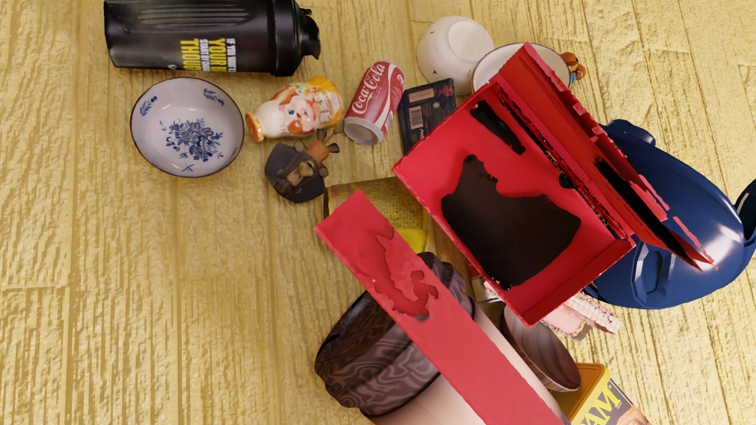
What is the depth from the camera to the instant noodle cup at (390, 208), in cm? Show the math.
Opposite edges: (326, 188), (432, 231)
Real size parallel to the image plane ≈ 12.8 cm
Size in pixels = √((432 - 326)² + (231 - 188)²) = 114 px
Focal length ≈ 540 px
Distance from the camera = focal length × real size / size in pixels = 540 × 12.8 / 114 = 60.6 cm
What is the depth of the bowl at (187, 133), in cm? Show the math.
Opposite edges: (129, 127), (244, 127)
Real size parallel to the image plane ≈ 12.4 cm
Size in pixels = 244 - 129 = 115 px
Distance from the camera = focal length × real size / size in pixels = 540 × 12.4 / 115 = 58.2 cm
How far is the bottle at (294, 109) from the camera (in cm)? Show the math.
Opposite edges: (248, 128), (341, 97)
Real size parallel to the image plane ≈ 11.3 cm
Size in pixels = √((341 - 248)² + (128 - 97)²) = 98 px
Distance from the camera = focal length × real size / size in pixels = 540 × 11.3 / 98 = 62.3 cm
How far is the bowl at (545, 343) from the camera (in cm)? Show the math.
Opposite edges: (506, 305), (575, 390)
Real size parallel to the image plane ≈ 12.7 cm
Size in pixels = √((575 - 506)² + (390 - 305)²) = 109 px
Distance from the camera = focal length × real size / size in pixels = 540 × 12.7 / 109 = 62.9 cm
